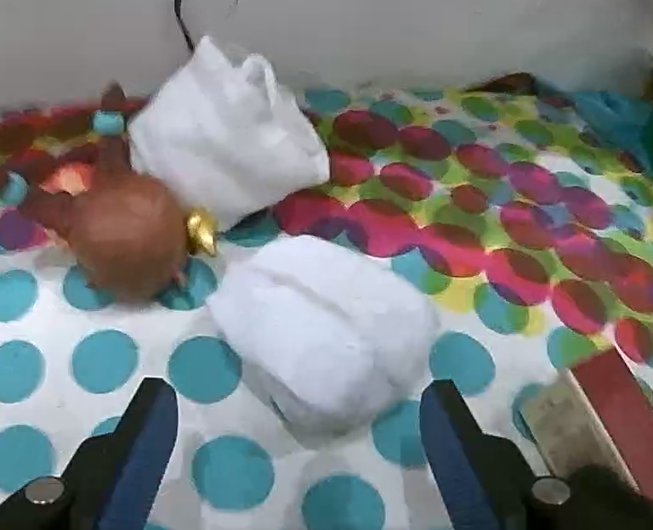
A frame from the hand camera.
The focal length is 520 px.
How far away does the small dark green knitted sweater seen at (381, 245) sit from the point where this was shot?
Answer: Not in the image.
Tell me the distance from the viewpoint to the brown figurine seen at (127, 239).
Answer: Around 15.7 centimeters.
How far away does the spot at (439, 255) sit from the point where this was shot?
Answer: Around 21.0 centimeters.
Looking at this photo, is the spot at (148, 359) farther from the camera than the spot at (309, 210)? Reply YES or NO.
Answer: NO.
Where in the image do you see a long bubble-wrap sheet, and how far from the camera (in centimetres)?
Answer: No long bubble-wrap sheet in this image.
